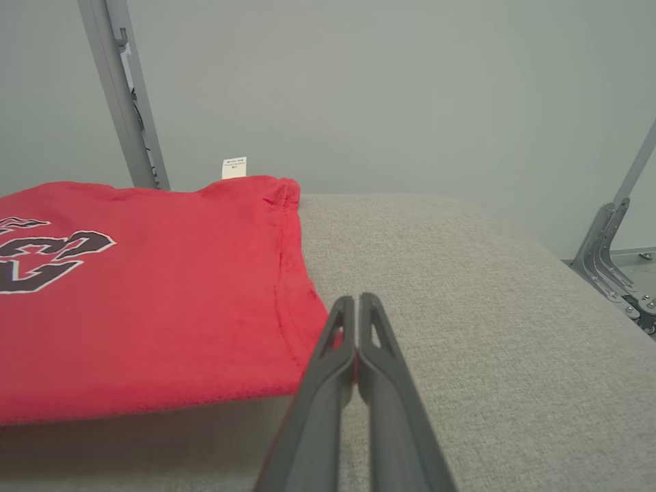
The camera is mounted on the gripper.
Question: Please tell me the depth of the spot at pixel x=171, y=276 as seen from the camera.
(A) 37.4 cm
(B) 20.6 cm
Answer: (B) 20.6 cm

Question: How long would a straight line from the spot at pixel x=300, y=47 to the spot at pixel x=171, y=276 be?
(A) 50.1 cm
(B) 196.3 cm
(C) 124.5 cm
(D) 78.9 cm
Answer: (A) 50.1 cm

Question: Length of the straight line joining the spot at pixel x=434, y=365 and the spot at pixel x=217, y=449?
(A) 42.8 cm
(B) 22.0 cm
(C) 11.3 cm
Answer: (C) 11.3 cm

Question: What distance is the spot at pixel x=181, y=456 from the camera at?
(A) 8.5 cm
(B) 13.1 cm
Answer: (B) 13.1 cm

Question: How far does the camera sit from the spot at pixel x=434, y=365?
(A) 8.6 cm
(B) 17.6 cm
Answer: (B) 17.6 cm

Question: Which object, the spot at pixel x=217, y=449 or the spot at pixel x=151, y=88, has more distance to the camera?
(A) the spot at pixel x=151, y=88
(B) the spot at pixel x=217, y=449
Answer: (A) the spot at pixel x=151, y=88

